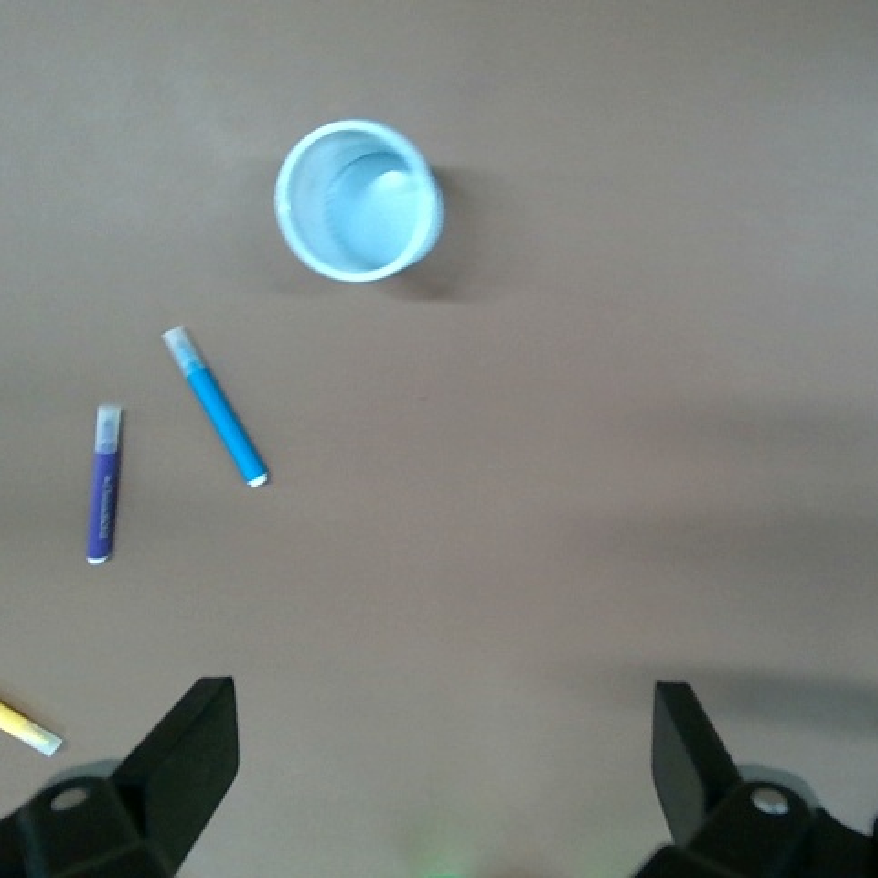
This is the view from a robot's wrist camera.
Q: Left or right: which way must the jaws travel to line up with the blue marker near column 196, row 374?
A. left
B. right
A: A. left
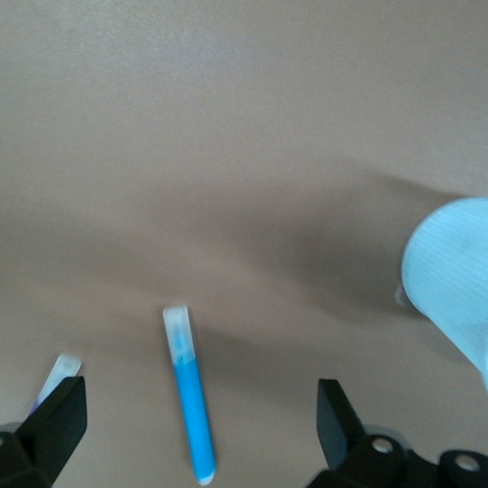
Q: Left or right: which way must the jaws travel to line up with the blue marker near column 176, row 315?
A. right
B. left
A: B. left
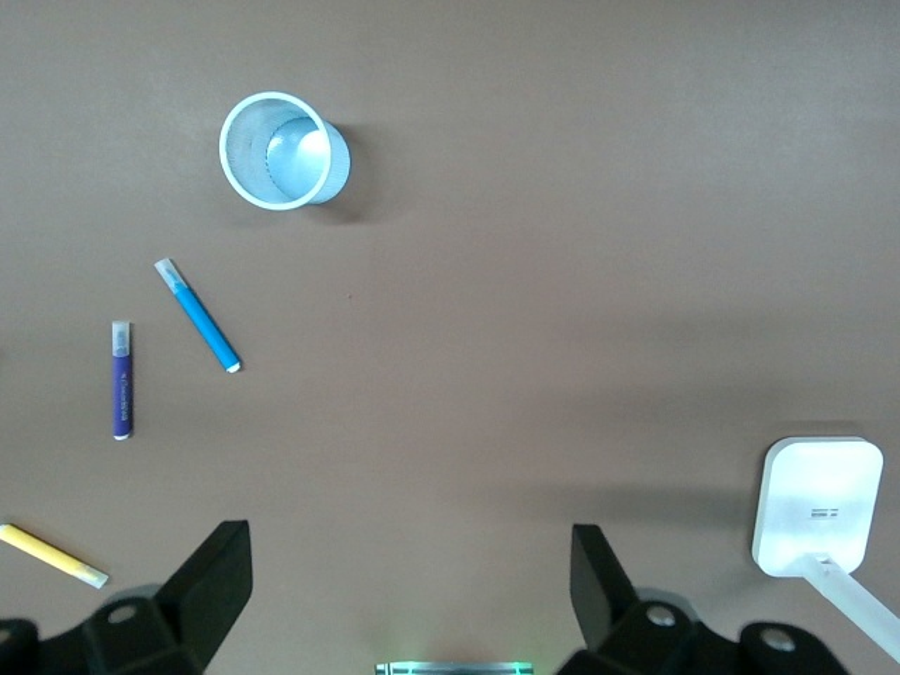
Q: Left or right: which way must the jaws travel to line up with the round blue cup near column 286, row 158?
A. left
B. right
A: A. left
